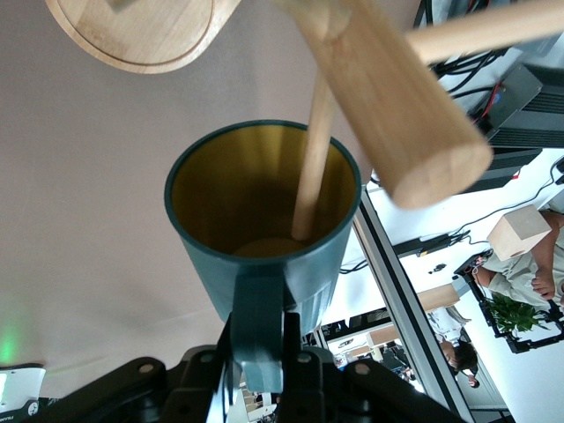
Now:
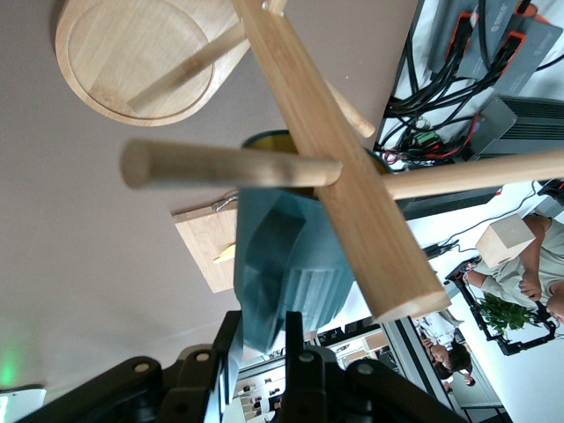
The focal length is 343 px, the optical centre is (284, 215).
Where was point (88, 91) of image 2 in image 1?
[75, 25]
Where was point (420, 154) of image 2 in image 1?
hidden
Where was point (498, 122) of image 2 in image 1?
[520, 92]
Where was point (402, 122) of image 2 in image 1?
hidden
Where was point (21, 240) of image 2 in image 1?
[11, 201]
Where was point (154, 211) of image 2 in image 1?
[151, 176]
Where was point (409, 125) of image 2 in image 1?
hidden
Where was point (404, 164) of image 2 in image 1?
hidden
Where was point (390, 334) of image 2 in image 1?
[398, 316]
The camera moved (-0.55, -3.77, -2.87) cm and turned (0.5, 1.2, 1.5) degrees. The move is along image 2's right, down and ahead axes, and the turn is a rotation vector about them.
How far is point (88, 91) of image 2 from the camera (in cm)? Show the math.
Match in image 1: (75, 25)
Lens distortion: small
Without the rotation = (75, 25) rotated by (-0.5, -1.2, -1.5) degrees = (61, 32)
Disparity in y = 32 - 91 = -59 px
Pixels from centre = 32 - 215 = -183 px
Depth = (focal length * move down - pixels from centre * move ahead) / disparity = (343 * (-3.77) - (-183) * (-2.87)) / (-59) = (-1293.11 - 525.21) / (-59) = -1818.32 / (-59) = 30.8 cm
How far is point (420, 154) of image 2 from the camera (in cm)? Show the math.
Match in image 1: hidden, so can't triangulate
Depth ≈ 55.9 cm
